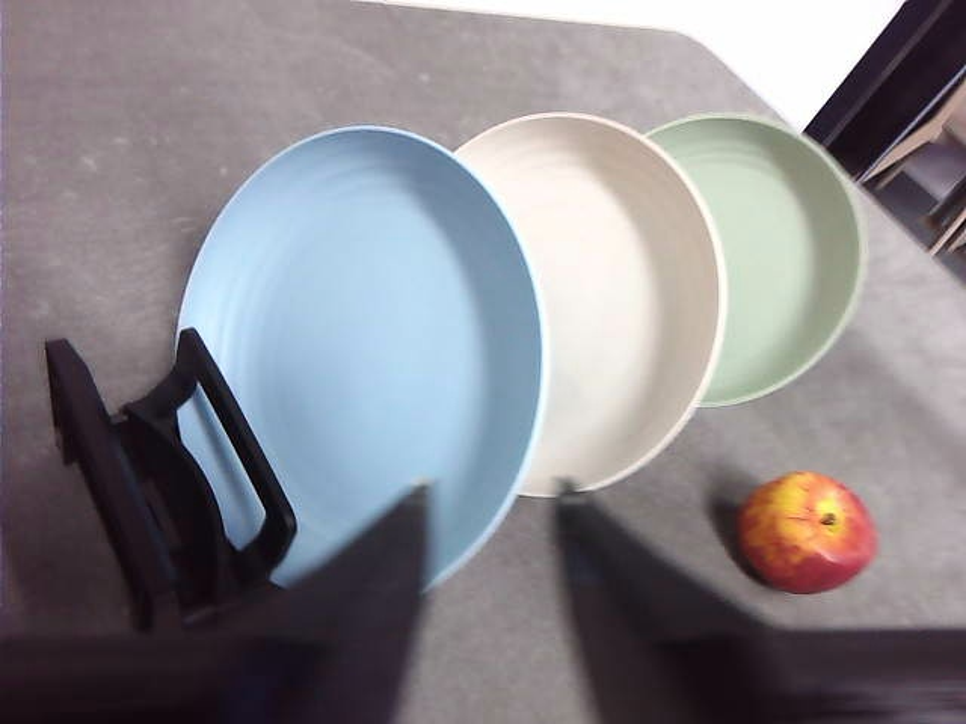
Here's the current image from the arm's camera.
what sideways move puts the gripper in line with the blue plate at x=359, y=297?
left 6.1 cm

What is the projected distance from the fingertips to the cream-white plate at x=615, y=230 along the approach direction?
24.7 cm

Give the distance from the end effector fingertips to the green plate at x=776, y=195.
40.5 cm

How far does the cream-white plate at x=615, y=230 sit to either side of the jaws?
right 6.3 cm

Based on this wrist cam shot, is the apple left of where the TCP is now? Yes or no?
no

